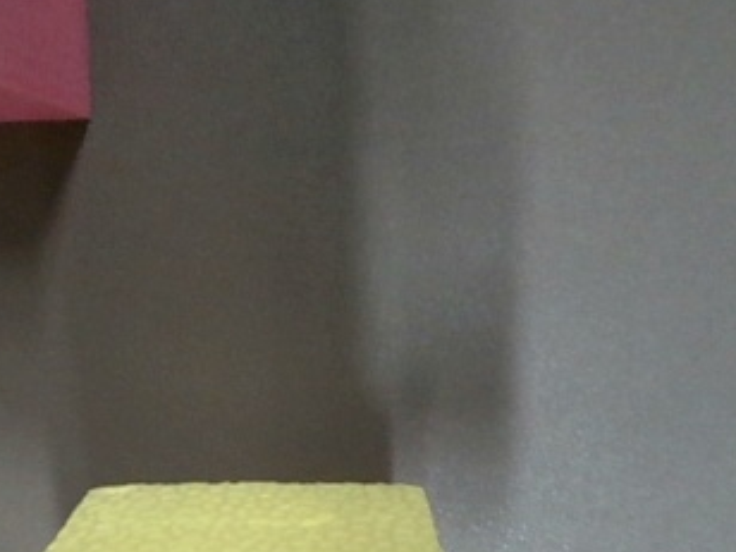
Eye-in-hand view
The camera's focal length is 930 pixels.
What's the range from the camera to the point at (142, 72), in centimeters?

Roughly 17.8 centimeters from the viewpoint.

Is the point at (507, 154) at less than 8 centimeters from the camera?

nope

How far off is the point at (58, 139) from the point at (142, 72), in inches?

Somewhere around 0.8 inches.

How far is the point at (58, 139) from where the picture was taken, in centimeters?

I'd say 17.8 centimeters.

